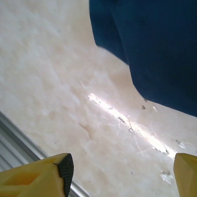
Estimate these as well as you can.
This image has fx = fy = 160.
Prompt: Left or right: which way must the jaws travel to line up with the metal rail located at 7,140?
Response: left

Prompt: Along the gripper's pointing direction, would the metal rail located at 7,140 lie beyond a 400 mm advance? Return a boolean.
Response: false

